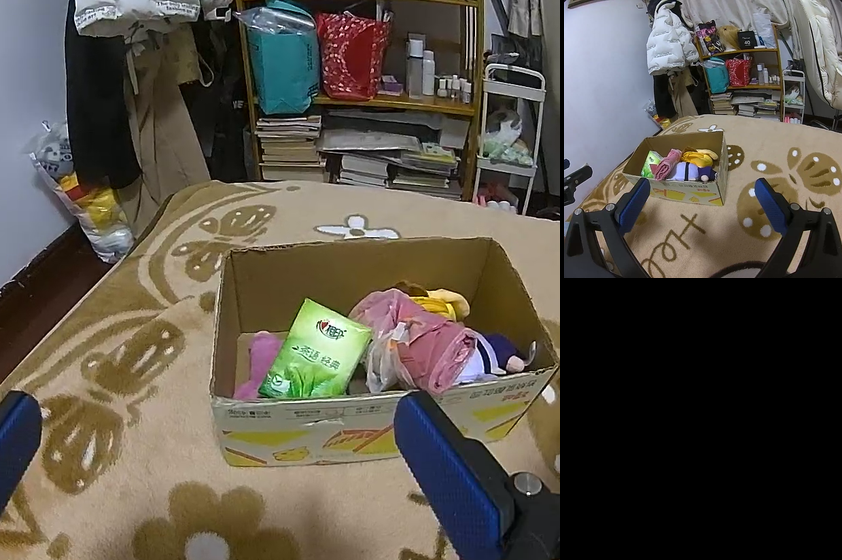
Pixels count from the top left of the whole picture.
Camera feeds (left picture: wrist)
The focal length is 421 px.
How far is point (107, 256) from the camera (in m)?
1.380
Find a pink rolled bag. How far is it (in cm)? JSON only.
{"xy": [418, 340], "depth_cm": 22.7}
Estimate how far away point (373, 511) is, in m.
0.266
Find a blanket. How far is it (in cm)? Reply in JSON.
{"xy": [211, 557], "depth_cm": 25.1}
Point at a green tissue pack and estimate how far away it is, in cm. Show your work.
Pixel: (314, 353)
Edge pixels: (282, 345), (350, 378)
Apparent size = √((350 − 282)² + (378 − 345)²) = 76 px
Real size ≈ 5.2 cm
Depth = focal length × real size / apparent size = 421 × 5.2 / 76 = 28.8 cm
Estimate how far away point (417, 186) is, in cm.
120.8
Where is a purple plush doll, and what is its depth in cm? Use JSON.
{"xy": [505, 358], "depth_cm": 24.5}
